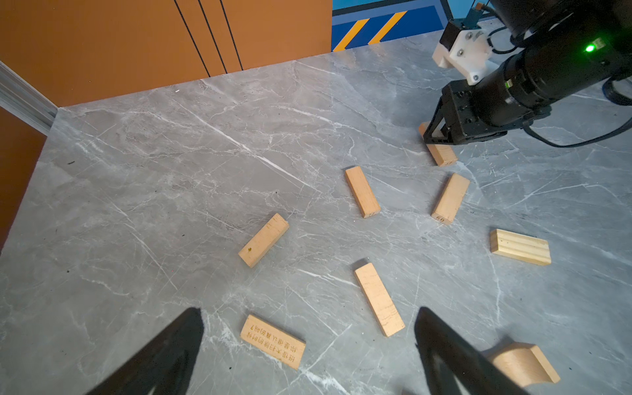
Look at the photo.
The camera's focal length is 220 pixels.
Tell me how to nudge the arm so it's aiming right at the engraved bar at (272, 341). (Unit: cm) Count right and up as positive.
(-3.9, -16.9)
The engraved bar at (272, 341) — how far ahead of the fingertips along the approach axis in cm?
9.5
